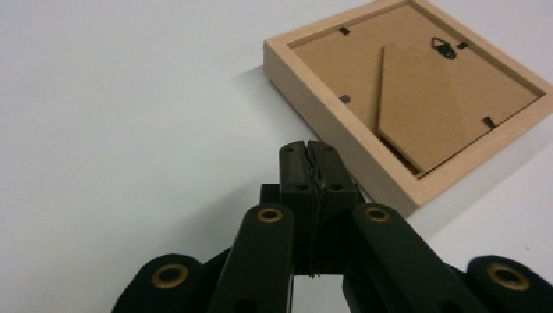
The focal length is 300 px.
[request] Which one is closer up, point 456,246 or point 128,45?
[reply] point 456,246
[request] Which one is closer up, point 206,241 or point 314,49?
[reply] point 206,241
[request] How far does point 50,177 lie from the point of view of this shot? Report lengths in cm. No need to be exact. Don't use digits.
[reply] sixteen centimetres
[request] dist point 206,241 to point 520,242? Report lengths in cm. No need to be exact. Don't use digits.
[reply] fifteen centimetres
